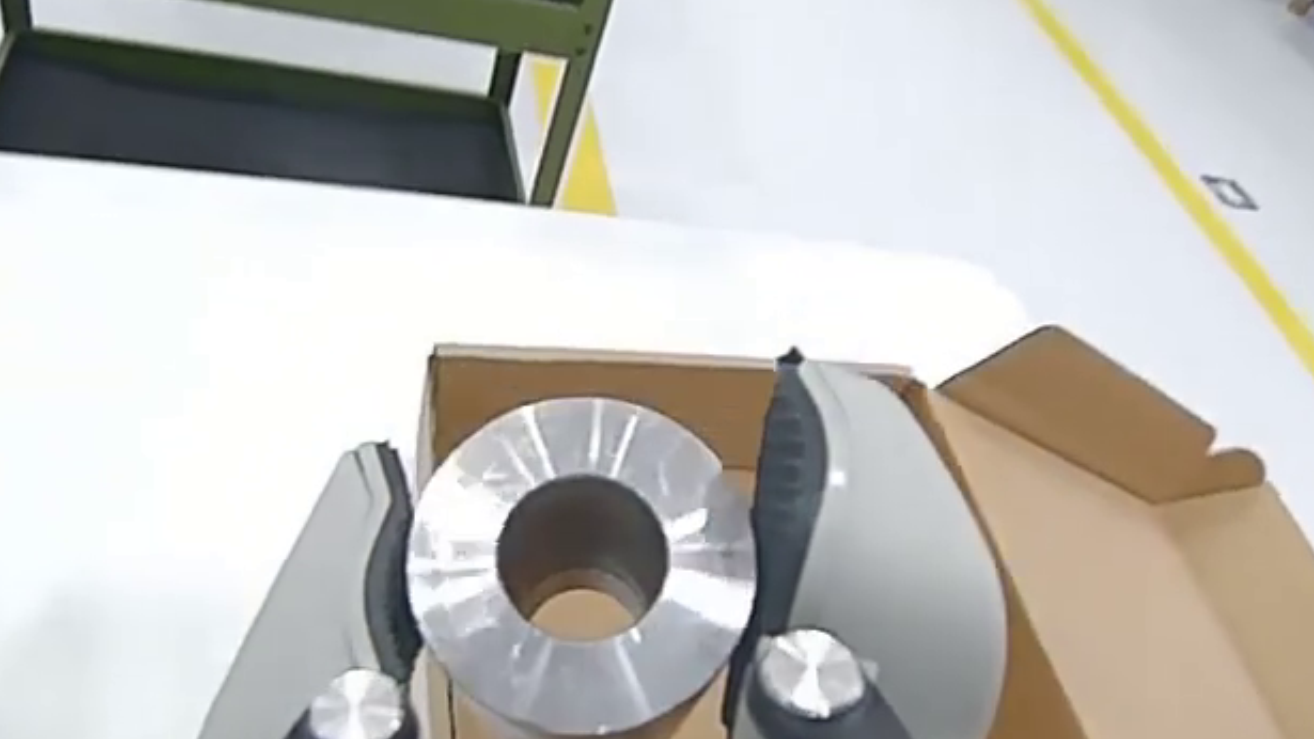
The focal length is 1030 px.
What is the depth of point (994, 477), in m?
0.421
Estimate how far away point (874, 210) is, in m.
1.718
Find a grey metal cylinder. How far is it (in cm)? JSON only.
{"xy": [477, 596], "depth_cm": 10.7}
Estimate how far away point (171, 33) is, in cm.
147.4
